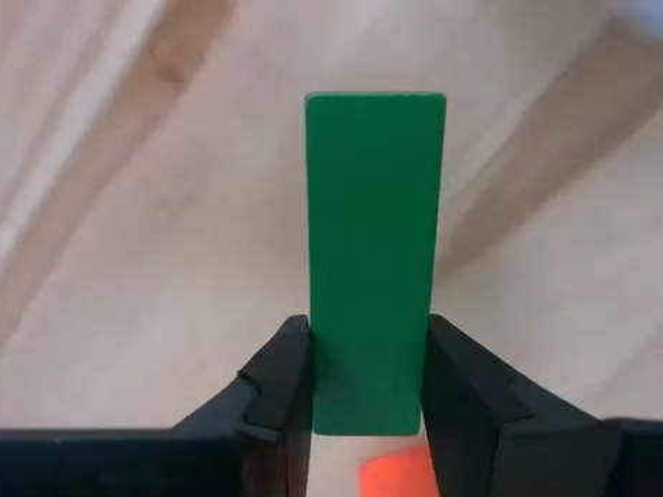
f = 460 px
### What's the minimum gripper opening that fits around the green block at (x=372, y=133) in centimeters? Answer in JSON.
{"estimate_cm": 2.3}

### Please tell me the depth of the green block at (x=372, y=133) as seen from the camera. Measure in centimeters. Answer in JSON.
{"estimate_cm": 8.0}

